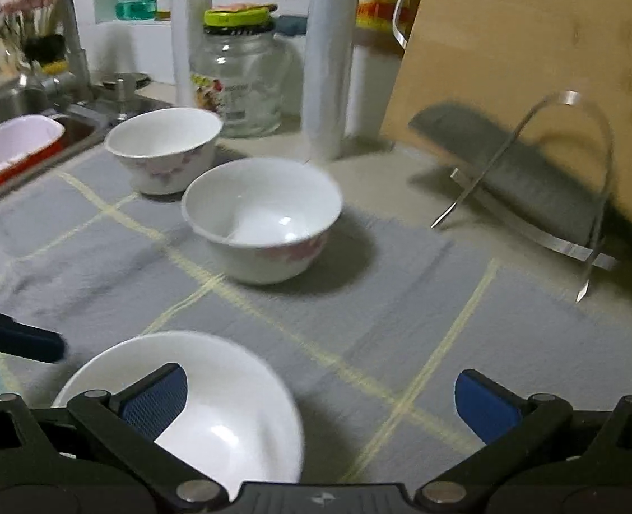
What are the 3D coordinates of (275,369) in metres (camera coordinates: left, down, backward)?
(0.023, 0.065, -0.236)

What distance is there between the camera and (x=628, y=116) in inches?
9.38

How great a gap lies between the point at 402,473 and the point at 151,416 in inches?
5.62

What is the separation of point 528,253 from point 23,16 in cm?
116.3

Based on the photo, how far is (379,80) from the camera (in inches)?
16.67

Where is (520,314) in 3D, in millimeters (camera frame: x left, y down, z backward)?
(-150, 41, -279)

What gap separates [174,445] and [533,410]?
6.69 inches

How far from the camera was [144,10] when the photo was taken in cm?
61.1

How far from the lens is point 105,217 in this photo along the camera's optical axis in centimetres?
33.6

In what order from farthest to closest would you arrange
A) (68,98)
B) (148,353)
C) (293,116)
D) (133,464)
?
1. (68,98)
2. (293,116)
3. (148,353)
4. (133,464)

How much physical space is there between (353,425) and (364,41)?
383 millimetres

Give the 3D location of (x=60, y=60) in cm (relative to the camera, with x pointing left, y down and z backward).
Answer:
(58.4, -45.4, -74.6)

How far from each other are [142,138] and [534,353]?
1.278ft

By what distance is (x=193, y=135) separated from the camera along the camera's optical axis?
0.39 m

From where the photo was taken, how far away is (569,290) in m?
0.30

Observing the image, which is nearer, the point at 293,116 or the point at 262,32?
the point at 262,32

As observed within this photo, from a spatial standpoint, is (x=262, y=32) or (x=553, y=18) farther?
(x=262, y=32)

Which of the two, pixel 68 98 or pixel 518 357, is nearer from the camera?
pixel 518 357

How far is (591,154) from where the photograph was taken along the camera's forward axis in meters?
0.26

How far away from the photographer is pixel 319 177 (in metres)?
0.30

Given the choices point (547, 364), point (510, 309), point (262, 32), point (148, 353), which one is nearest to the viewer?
point (148, 353)

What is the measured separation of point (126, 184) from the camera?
0.38 meters

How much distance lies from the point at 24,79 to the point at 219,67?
2.405 ft
